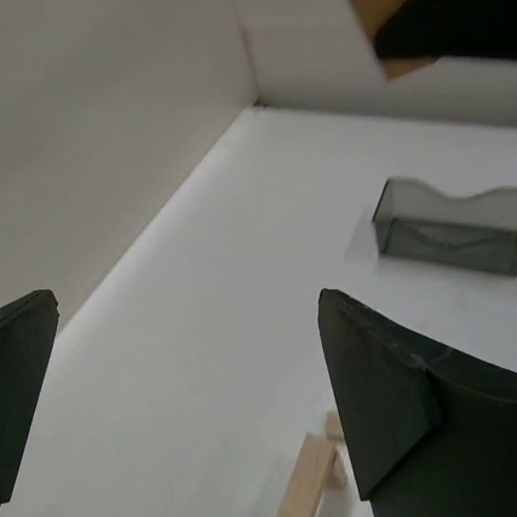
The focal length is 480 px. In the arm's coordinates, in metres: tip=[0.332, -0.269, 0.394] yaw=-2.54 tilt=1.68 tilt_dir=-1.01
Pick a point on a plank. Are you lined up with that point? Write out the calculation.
Plank: pixel (306, 492)
Going straight down, the gripper lands: below the picture
Offset right in the picture ≈ -0.006 m
Offset up in the picture ≈ 0.033 m
Picture right, in the arm's axes = (cos(yaw), sin(yaw)) = (cos(-2.54), sin(-2.54)) = (-0.824, -0.566)
Picture up, in the arm's axes = (-sin(yaw), cos(yaw)) = (0.566, -0.824)
Move = offset right × picture right + offset up × picture up = -0.006 × (-0.824, -0.566) + 0.033 × (0.566, -0.824) = (0.024, -0.024) m
Target = tip + move = (0.332, -0.269) + (0.024, -0.024) = (0.356, -0.293) m
Distance to move = √(0.024² + (-0.024)²) = 0.034 m
Lined up (within 0.02 m)? 0.034 ≥ 0.02, so no
